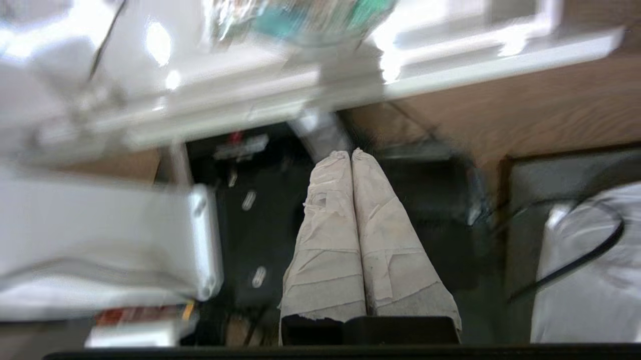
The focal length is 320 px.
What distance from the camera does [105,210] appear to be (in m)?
0.304

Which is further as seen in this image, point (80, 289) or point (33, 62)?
point (33, 62)

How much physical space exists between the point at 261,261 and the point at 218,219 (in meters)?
0.082

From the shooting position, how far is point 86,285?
27.6cm

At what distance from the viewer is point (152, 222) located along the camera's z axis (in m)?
0.354

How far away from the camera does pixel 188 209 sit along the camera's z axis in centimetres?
41.2

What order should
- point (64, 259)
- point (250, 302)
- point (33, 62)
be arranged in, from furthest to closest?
point (33, 62) → point (250, 302) → point (64, 259)

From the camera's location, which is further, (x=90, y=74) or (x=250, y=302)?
(x=90, y=74)

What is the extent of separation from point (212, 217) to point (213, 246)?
0.119ft

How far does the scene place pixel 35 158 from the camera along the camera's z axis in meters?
0.422

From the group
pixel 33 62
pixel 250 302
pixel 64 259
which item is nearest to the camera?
pixel 64 259

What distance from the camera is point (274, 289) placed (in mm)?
380

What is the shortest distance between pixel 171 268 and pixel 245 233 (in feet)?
0.297

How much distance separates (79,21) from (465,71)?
56.5 cm

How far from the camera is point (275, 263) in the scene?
0.382 m

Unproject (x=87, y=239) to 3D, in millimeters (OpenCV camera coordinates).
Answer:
(-207, 49, 283)

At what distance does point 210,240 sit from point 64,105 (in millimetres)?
418

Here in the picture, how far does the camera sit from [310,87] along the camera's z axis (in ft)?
1.243

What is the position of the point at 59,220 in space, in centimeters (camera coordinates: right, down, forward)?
(-21.7, 3.0, 26.5)

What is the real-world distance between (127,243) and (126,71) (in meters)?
0.349

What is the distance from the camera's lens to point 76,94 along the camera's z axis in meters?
0.562

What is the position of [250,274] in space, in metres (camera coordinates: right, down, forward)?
(-0.087, 0.109, 0.390)

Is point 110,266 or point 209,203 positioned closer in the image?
point 110,266
